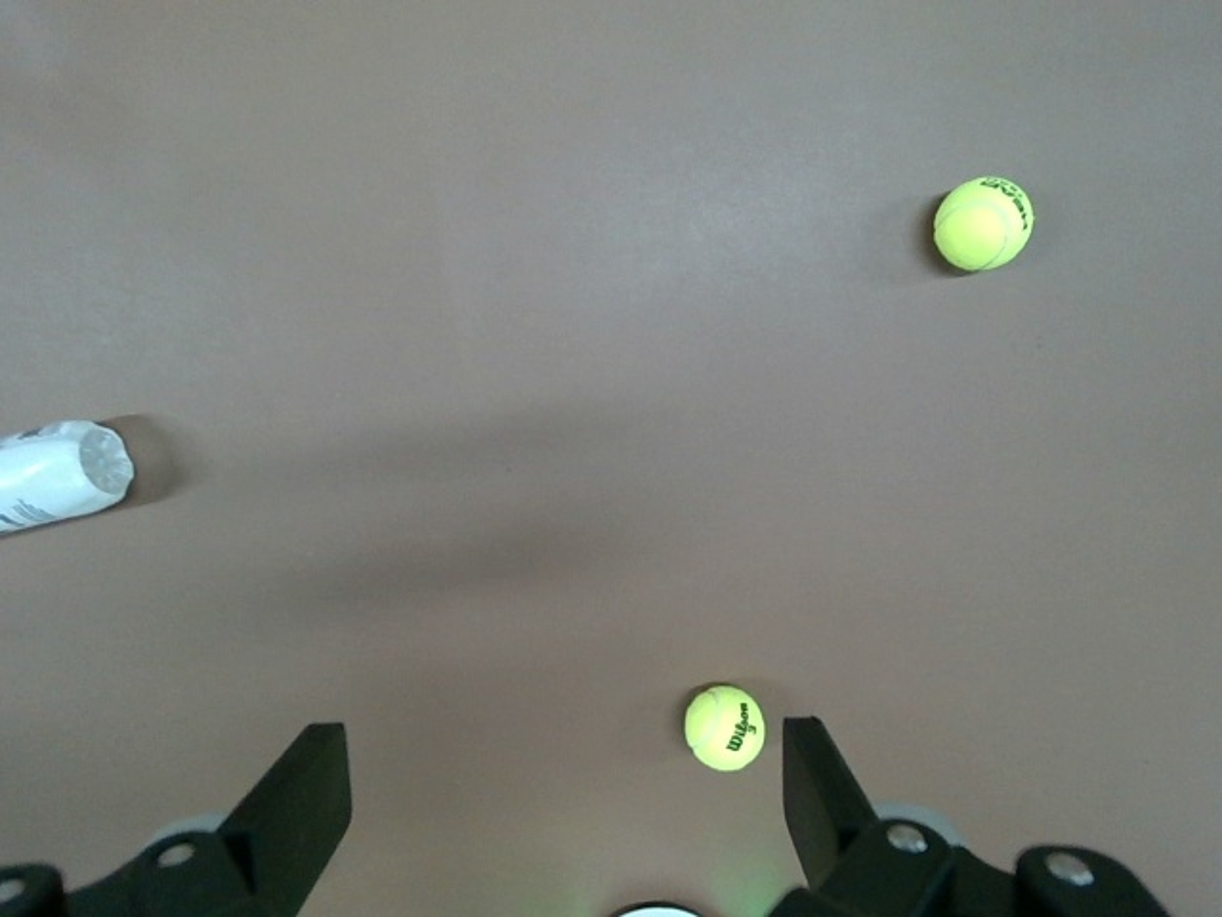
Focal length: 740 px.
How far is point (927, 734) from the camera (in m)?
0.665
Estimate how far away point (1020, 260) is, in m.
0.578
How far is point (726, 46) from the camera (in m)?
0.548
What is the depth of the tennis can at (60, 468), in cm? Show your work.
Actual size ≈ 7.6 cm
Edges: (50, 424), (72, 519)
Size in the image = √((72 − 50)² + (519 − 424)²) = 98 px
Depth = focal length × actual size ÷ size in the image = 740 × 7.6 ÷ 98 = 57.4 cm
